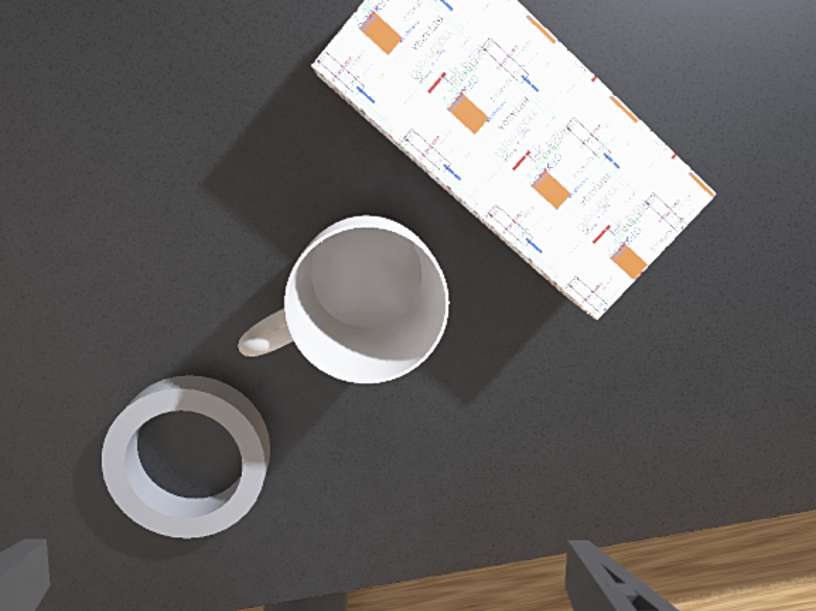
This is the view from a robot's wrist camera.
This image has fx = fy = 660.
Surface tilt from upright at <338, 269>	90°
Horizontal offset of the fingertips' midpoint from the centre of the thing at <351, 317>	2.0 centimetres
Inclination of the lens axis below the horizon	75°
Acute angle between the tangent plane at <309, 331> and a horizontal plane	88°
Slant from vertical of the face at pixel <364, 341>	7°
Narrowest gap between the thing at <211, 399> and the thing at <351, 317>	4.8 centimetres
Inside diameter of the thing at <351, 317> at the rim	8.4 centimetres
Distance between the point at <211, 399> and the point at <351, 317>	10.3 centimetres
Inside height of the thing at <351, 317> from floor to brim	8.3 centimetres
